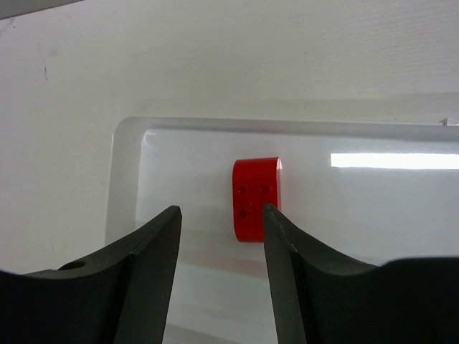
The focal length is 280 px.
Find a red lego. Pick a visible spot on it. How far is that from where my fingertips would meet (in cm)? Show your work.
Where the fingertips would meet: pixel (220, 210), depth ≈ 14.9 cm
Red lego: pixel (255, 175), depth ≈ 19.5 cm
Ahead = object depth - fingertip depth = 19.5 - 14.9 = 4.6 cm
Right of the fingertips ≈ 2.2 cm
Down from the fingertips ≈ -1.8 cm
Straight-line distance = sqrt(ahead^2 + right^2 + down^2) = sqrt(4.6^2 + 2.2^2 + (-1.8)^2) = 5.4 cm
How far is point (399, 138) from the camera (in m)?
0.186
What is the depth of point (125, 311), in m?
0.071
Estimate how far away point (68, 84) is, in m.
0.272
